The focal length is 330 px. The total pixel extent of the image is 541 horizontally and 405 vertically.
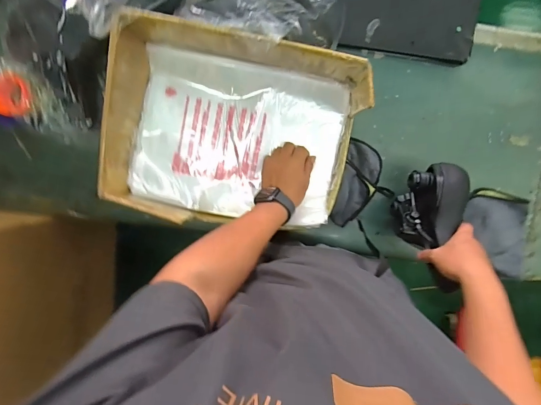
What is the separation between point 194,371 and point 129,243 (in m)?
0.947

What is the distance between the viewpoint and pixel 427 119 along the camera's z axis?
729 millimetres

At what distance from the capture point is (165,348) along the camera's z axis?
10.29 inches

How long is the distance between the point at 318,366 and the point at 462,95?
2.333ft

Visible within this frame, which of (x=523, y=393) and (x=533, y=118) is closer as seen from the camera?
(x=523, y=393)

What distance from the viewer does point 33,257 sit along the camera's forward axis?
708mm

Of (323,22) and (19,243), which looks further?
(19,243)

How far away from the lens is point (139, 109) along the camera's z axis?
2.028 feet

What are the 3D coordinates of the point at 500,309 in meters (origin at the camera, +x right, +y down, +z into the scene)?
(0.316, 0.148, 0.447)

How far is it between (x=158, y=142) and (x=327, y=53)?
14.11 inches

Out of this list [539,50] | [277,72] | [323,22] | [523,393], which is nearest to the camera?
[523,393]

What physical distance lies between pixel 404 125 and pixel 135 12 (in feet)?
1.860

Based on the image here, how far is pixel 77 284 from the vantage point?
888 millimetres

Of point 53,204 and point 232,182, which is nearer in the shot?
point 232,182

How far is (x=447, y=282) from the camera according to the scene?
541mm

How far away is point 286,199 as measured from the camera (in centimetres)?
57.8

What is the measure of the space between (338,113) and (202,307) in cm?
46.3

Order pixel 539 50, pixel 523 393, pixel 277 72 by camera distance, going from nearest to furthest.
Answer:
pixel 523 393
pixel 277 72
pixel 539 50

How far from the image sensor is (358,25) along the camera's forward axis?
66.7 cm

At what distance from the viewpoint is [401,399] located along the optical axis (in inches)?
8.53

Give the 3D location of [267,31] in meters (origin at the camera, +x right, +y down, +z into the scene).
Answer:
(-0.004, -0.248, 0.471)

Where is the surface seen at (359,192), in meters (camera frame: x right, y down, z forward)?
(0.195, -0.023, 0.719)

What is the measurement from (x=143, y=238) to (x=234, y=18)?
81.2cm
